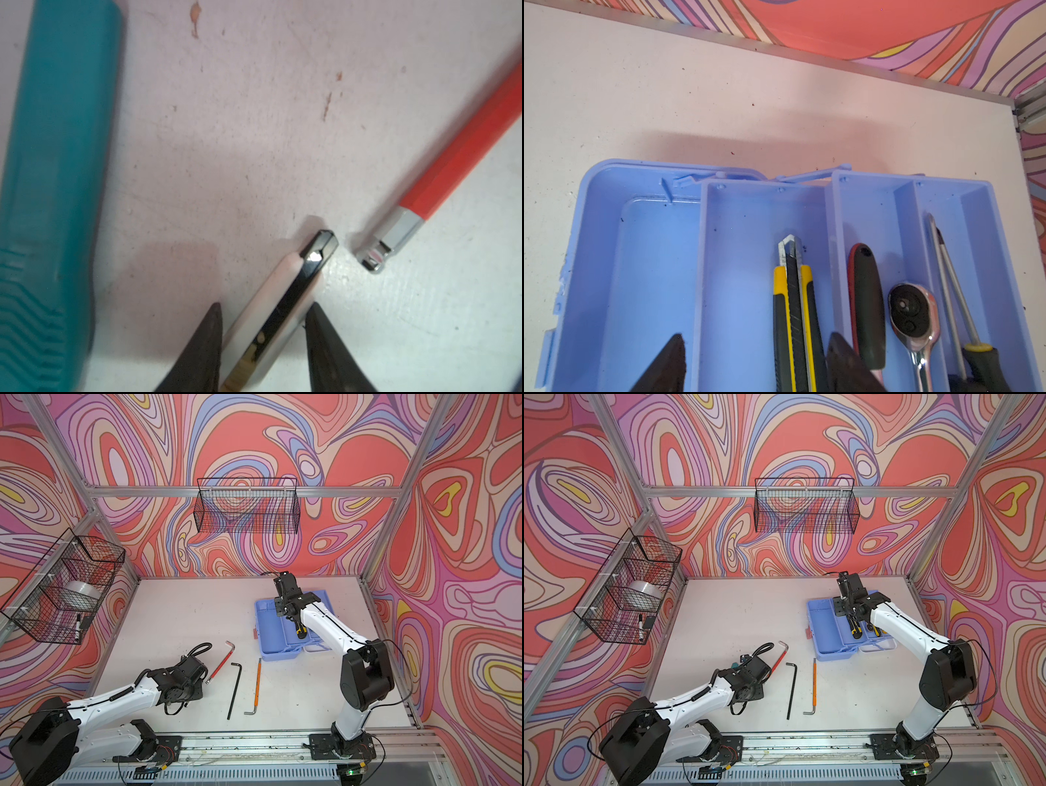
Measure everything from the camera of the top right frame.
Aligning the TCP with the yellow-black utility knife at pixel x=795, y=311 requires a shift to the right.
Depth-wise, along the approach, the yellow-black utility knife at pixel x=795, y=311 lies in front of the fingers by 6.5 cm.
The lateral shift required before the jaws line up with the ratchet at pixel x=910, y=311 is 9.6 cm to the right.
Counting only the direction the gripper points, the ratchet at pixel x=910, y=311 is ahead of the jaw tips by 4.2 cm.
